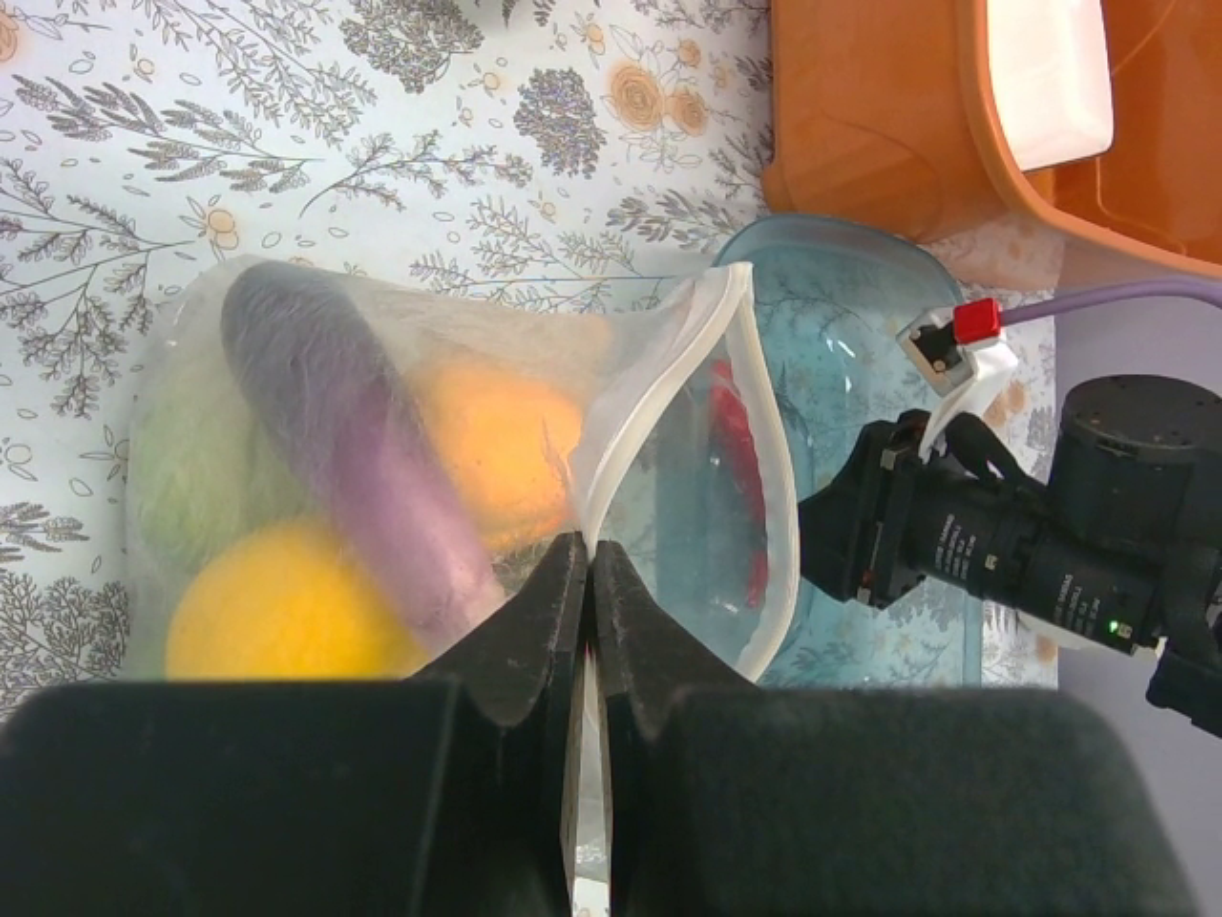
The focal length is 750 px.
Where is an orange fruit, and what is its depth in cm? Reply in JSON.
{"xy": [501, 440], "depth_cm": 25.5}
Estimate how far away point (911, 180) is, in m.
0.418
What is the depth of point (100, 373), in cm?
30.4
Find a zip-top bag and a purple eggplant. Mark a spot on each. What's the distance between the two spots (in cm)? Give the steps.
Zip-top bag: at (384, 383), depth ≈ 23.6 cm
Purple eggplant: at (346, 440), depth ≈ 22.8 cm
Difference in the image plane ≈ 2.1 cm
Depth difference = 23.6 - 22.8 = 0.8 cm
Distance = √(difference in the image plane² + depth difference²) = √(2.1² + 0.8²) = 2.2 cm
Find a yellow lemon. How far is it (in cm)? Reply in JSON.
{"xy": [289, 612], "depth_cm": 22.0}
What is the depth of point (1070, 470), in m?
0.309
